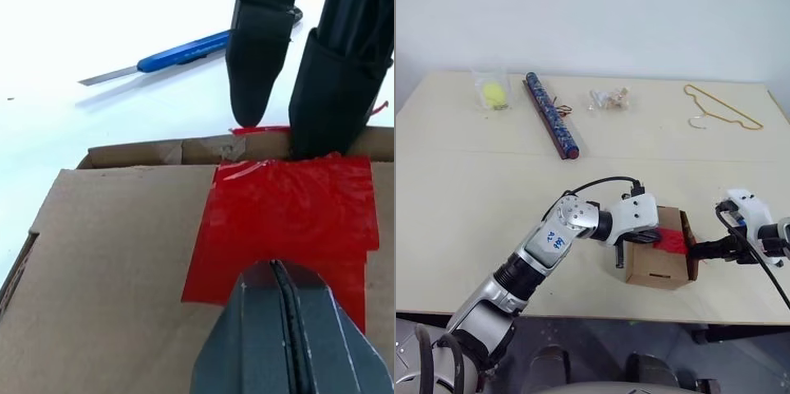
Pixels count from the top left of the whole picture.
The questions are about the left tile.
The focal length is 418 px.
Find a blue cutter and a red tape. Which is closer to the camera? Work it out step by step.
Blue cutter: at (183, 55), depth: about 26.5 cm
Red tape: at (286, 222), depth: about 11.7 cm
Compare the depths: 11.7 < 26.5
Closer: red tape
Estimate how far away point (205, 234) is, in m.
0.119
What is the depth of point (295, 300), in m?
0.072
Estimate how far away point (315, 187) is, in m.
0.122
